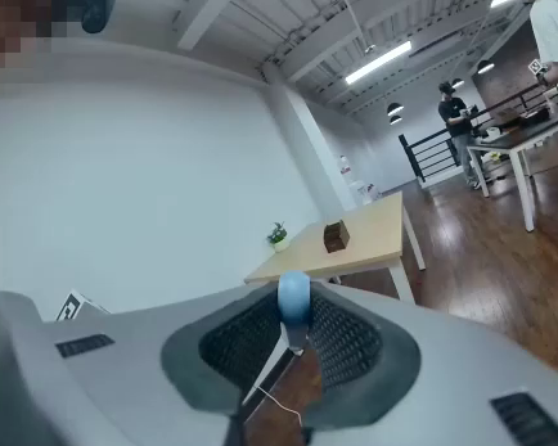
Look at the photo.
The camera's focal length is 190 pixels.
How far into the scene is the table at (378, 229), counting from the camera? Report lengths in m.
Measured from the camera, the table at (378, 229) is 0.93m away.
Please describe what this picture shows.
The picture shows a tilted view from a gripper in a large white-walled room with a wooden floor, where a light wooden table holds a potted plant and a brown box, and people stand near another table in the background.
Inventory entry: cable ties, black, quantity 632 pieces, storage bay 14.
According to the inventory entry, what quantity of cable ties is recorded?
The recorded quantity is 632 pieces.
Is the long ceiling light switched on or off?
Switched on.
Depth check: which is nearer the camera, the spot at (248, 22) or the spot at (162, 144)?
Checking the spot at (248, 22) against the spot at (162, 144), the one with less depth is the spot at (162, 144).
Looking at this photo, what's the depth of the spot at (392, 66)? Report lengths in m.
From the lens, the spot at (392, 66) is about 2.92m away.
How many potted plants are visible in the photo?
There is one potted plant.
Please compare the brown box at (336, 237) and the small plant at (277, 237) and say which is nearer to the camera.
Comparing how far the brown box at (336, 237) and the small plant at (277, 237) are from the camera, the nearer is the brown box.
